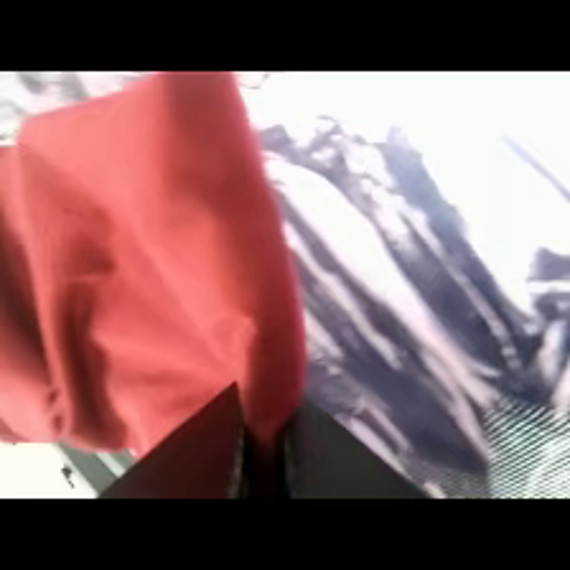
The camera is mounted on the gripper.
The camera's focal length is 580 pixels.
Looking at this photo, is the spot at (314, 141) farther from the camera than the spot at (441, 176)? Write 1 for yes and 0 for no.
1

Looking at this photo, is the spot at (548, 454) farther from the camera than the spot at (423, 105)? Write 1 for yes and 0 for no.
1

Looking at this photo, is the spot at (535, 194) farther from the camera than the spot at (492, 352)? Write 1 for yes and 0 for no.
0

